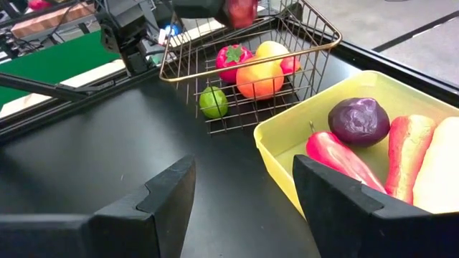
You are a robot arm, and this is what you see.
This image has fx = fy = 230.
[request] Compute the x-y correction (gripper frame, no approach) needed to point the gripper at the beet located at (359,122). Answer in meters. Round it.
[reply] right: 0.14 meters, down: 0.03 meters
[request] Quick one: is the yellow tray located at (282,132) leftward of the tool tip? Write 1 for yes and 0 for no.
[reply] 0
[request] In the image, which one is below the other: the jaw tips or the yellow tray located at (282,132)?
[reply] the jaw tips
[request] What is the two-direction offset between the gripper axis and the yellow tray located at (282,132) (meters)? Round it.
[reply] right: 0.06 meters, down: 0.06 meters
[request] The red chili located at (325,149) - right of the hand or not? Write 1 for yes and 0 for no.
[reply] 1
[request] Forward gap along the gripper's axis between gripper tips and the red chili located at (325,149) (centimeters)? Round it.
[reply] 15 centimeters
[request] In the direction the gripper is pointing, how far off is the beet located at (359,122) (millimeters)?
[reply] 155 millimeters
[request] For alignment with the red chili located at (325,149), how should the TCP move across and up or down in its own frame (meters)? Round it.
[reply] right: 0.10 meters, down: 0.06 meters
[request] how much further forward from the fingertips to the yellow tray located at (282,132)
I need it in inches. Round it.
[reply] 7 inches
